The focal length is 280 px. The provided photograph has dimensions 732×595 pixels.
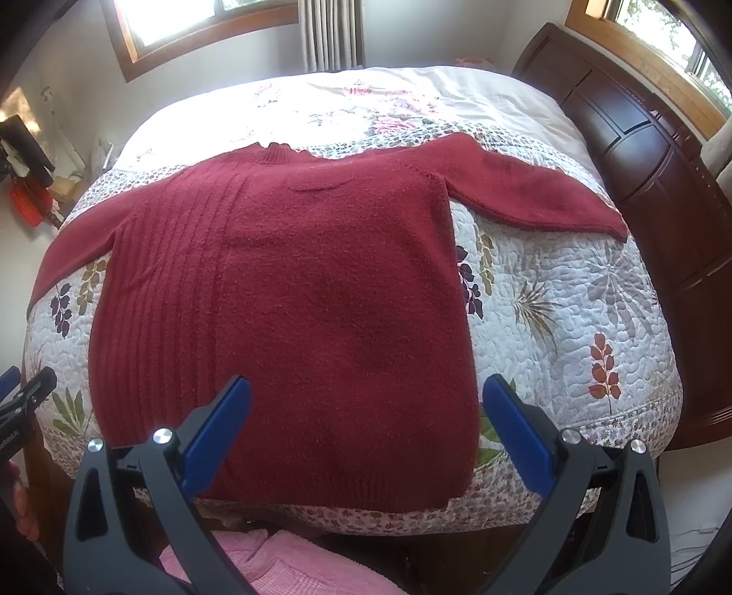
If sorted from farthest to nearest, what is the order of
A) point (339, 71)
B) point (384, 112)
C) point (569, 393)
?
point (339, 71)
point (384, 112)
point (569, 393)

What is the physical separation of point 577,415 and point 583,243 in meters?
0.266

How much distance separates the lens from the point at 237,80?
1.283 m

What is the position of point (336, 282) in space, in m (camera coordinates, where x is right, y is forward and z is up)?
(-0.029, 0.257, 0.017)

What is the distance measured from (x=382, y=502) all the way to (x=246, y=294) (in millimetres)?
244

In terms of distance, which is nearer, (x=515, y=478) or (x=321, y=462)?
(x=321, y=462)

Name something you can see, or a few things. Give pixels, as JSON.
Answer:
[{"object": "dark headboard", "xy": [641, 160]}]

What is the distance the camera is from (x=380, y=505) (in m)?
0.232

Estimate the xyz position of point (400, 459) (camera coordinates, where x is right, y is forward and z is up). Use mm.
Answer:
(29, 221, -141)

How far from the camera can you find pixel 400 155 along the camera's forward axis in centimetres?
34.6

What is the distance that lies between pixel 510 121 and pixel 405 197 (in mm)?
732

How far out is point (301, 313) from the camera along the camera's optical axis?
0.805ft

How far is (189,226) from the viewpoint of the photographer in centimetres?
28.8

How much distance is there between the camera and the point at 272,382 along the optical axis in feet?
0.729

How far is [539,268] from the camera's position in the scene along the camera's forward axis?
371mm

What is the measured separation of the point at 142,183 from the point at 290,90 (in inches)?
28.23

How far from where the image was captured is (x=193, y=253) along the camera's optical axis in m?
0.263

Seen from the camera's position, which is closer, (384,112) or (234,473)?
(234,473)
